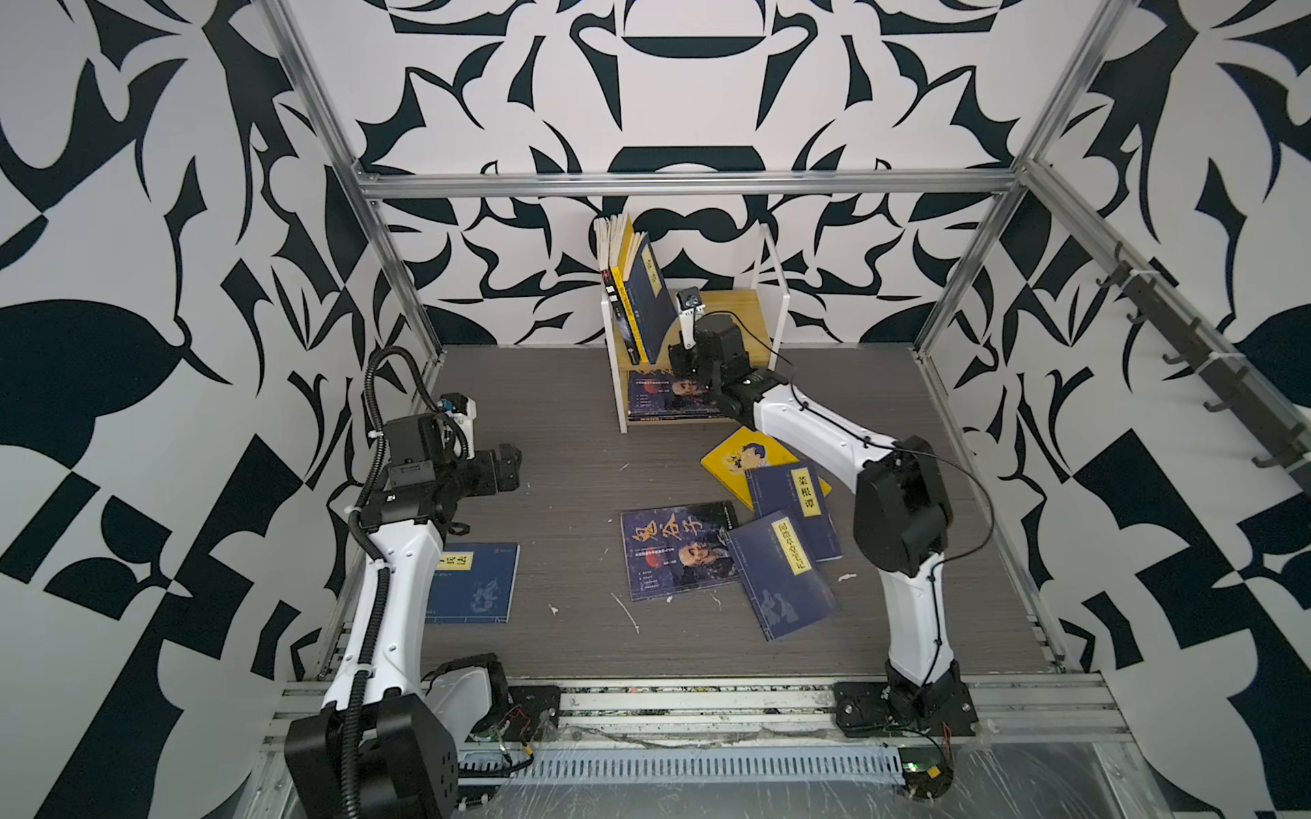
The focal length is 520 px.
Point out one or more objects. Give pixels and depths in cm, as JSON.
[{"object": "large yellow book", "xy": [623, 241], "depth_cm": 81.7}, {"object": "black standing book on shelf", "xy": [603, 250], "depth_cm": 79.9}]
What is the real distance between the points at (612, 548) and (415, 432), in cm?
44.2
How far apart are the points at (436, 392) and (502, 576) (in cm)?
50.3
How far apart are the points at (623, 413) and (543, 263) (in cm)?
37.5
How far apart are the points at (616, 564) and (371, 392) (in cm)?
50.1
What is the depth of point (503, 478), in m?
0.744
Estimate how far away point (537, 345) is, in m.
1.275
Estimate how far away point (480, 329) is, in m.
1.236
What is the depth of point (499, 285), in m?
1.155
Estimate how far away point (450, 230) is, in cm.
104.5
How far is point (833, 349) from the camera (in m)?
1.276
